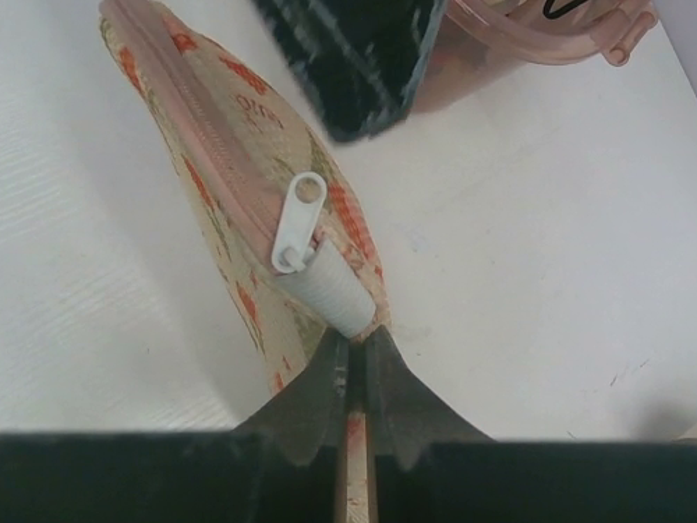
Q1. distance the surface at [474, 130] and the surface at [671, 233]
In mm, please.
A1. 244 mm.

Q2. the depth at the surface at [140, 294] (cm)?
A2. 33.1 cm.

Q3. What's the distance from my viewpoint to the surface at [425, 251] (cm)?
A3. 41.5 cm.

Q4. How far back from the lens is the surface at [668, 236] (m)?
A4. 0.526 m.

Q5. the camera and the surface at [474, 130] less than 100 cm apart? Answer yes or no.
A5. Yes.

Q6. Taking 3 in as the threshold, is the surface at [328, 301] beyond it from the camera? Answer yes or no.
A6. Yes.

